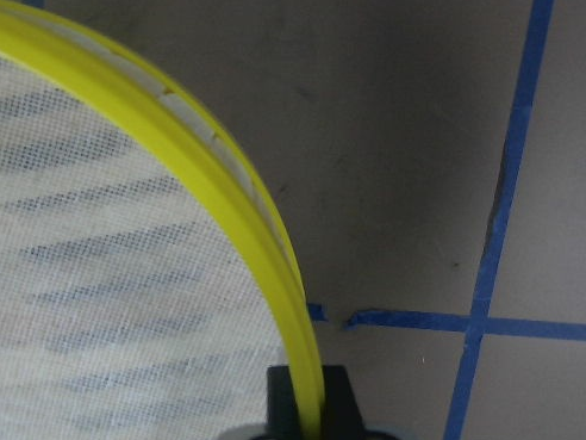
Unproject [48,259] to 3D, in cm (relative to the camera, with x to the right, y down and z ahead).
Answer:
(-7.0, 1.1, 15.5)

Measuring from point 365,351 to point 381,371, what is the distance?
0.65 inches

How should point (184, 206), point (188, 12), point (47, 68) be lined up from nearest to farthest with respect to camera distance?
point (47, 68) → point (184, 206) → point (188, 12)

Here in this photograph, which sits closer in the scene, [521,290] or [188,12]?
[188,12]

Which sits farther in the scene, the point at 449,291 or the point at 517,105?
the point at 449,291

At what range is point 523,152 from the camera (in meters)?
0.284

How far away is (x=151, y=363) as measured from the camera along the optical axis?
166 mm

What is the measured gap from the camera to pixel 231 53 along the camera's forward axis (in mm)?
259

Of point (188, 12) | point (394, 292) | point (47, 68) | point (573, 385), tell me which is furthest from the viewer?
point (573, 385)

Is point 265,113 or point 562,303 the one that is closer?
point 265,113

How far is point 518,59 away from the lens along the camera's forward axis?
26.9 cm

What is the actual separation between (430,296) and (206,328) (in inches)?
6.87

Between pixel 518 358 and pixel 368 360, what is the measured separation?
85mm

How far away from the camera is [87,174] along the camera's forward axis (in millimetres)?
147

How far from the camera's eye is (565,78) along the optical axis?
10.78 inches

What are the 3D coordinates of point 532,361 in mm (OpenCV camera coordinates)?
(136, 80, 321)

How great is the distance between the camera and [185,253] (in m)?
0.154

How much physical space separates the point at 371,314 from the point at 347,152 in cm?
9.1

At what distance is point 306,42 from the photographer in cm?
26.0

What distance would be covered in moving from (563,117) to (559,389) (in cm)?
15.7

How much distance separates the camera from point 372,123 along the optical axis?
274 mm

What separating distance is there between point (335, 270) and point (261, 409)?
0.135 metres

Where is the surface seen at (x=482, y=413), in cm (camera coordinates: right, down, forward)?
(11.0, 11.2, 33.0)
